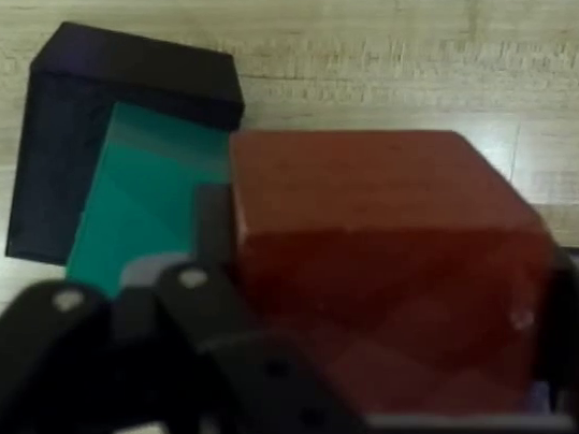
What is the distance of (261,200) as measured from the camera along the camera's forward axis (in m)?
0.139

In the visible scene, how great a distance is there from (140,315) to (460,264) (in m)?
0.053

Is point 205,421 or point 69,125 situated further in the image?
point 69,125

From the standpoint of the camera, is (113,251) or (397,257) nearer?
(397,257)

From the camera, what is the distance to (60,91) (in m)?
0.227

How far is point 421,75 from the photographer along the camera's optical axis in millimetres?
310

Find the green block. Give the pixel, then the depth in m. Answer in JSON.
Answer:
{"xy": [148, 183], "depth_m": 0.197}

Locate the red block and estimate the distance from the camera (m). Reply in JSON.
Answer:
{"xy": [384, 214], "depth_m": 0.134}

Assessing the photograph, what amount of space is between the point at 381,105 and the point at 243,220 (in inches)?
7.53

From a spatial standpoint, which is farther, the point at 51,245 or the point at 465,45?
the point at 465,45

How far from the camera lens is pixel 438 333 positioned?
138 mm

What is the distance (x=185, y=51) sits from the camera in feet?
0.931

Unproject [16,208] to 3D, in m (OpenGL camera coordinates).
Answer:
(-0.087, 0.002, -0.244)

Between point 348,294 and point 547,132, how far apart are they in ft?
0.714

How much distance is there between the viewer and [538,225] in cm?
13.6

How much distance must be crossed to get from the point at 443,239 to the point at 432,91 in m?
0.191

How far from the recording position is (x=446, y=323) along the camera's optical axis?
0.138m

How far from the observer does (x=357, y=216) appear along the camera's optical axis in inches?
5.24

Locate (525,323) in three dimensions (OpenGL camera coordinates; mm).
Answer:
(40, -18, -140)
